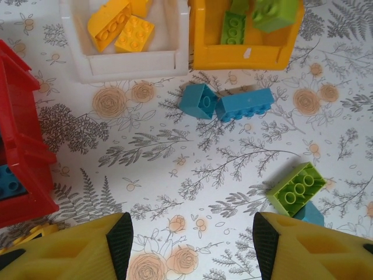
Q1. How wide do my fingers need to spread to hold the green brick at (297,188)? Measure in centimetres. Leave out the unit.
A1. 3.4

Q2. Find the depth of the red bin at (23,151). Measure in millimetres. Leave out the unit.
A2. 178

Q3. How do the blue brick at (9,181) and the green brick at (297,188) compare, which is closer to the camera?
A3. blue brick

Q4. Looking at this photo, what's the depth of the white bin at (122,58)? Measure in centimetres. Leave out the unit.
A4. 24.0

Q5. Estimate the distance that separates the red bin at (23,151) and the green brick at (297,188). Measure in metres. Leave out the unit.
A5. 0.276

